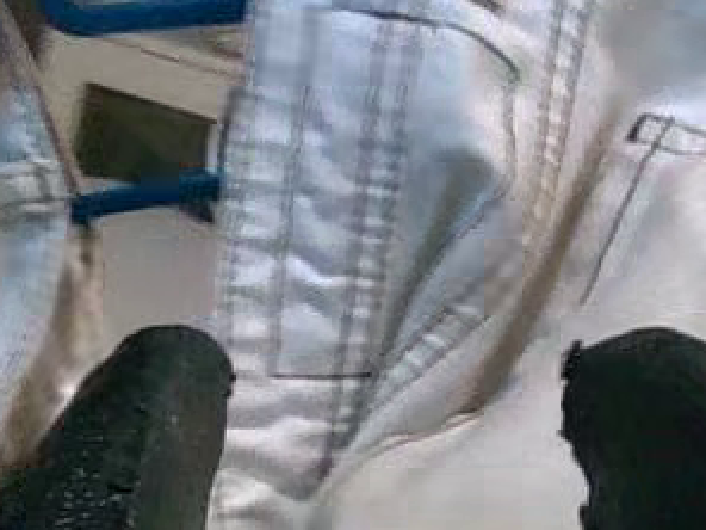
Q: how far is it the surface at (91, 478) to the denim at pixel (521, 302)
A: 130 millimetres
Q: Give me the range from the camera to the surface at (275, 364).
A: 189 millimetres
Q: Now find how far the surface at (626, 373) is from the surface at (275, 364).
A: 104 millimetres
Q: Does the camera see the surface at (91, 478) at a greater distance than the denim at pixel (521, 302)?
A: no
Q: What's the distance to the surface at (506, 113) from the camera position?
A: 192 millimetres
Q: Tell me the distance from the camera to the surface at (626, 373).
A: 94 millimetres
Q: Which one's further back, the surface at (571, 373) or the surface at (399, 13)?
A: the surface at (399, 13)
